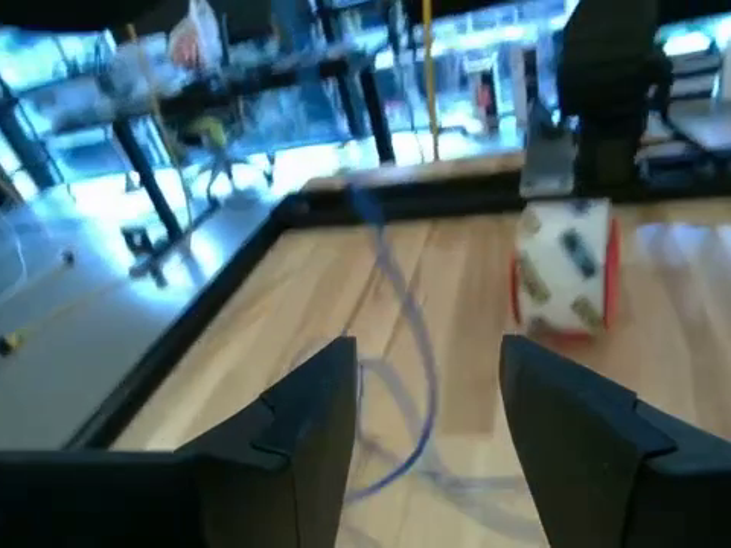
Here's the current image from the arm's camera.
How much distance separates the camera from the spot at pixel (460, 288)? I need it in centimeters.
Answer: 41.7 cm.
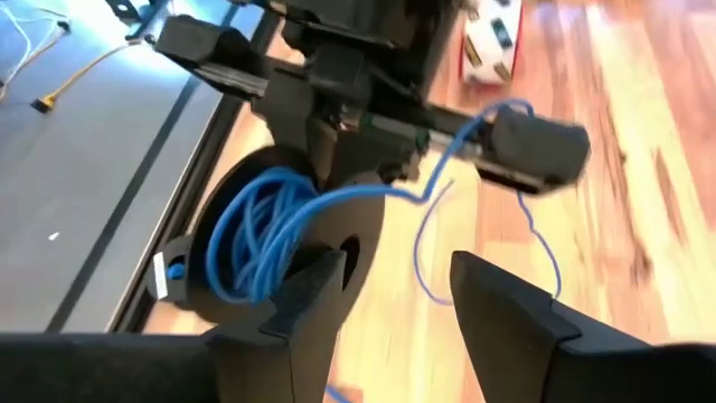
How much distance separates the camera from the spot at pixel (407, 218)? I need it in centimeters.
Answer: 35.7 cm.
